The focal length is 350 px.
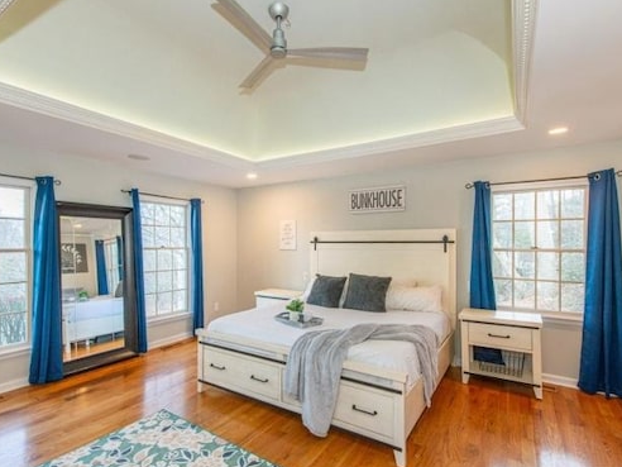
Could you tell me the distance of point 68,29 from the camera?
2.63 m

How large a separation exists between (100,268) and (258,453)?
9.91 ft

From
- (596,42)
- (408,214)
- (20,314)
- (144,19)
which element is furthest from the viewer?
(408,214)

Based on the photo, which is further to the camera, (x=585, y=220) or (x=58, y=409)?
(x=585, y=220)

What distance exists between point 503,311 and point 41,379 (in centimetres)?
489

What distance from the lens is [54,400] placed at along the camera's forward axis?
10.1 ft

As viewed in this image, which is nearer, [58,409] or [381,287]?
[58,409]

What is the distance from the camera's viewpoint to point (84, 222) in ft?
12.9

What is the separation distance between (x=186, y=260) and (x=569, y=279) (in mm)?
4791

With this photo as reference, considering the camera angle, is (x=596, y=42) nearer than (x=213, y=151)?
Yes

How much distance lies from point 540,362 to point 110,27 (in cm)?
480

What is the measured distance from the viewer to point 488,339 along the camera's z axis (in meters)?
3.46

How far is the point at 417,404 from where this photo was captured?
2.64 meters

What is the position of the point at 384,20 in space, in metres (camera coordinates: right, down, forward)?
(0.60, -1.77, 2.95)

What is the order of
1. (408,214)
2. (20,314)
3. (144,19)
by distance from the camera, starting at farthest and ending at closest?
1. (408,214)
2. (20,314)
3. (144,19)

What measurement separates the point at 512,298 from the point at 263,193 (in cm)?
374

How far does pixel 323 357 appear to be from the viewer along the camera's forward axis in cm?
259

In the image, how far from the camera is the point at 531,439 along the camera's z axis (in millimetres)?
2627

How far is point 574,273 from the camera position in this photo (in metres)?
3.70

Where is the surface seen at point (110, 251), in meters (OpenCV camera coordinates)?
(-2.52, 0.22, 4.21)

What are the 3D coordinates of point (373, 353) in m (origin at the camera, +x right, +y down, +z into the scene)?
(0.44, 0.85, 2.48)

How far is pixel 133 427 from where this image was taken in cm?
265

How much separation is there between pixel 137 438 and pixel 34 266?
2.20m
